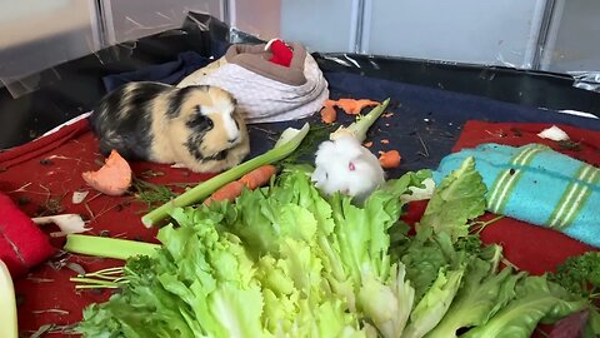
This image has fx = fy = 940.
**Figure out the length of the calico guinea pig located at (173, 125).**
~0.23 m

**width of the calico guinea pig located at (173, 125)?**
~0.11 m

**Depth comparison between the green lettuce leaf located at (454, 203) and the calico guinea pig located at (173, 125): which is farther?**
the calico guinea pig

